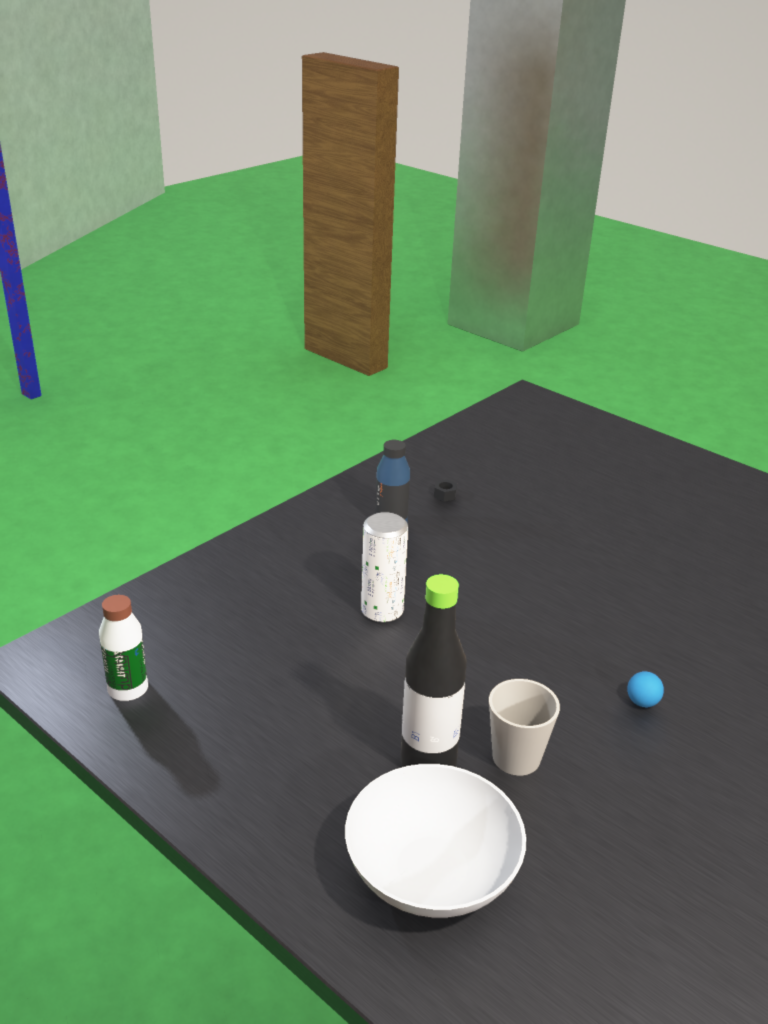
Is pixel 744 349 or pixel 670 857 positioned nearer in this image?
pixel 670 857

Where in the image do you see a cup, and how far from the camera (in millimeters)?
[524,709], 1093 millimeters

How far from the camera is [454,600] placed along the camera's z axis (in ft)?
3.153

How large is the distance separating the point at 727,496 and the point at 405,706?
0.761 m

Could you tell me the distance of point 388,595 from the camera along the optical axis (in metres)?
1.251

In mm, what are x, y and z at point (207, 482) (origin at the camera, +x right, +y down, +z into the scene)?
(-565, -94, 3286)

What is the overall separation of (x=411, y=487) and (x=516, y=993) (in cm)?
82.1

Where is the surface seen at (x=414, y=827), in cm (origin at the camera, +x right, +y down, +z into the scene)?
(3.0, 30.8, 100.3)

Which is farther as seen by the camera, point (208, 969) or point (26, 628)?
point (26, 628)

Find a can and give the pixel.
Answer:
[384,566]

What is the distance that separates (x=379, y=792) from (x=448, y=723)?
0.096 metres

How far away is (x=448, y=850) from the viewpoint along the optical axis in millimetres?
983

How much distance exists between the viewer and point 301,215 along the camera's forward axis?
18.773 feet

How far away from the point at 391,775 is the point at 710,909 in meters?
0.317

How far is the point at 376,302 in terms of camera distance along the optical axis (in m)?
3.848

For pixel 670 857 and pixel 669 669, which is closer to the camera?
pixel 670 857

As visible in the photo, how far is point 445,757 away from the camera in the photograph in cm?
104.9

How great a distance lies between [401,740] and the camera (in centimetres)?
107.1

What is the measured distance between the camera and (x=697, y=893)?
95.6 cm
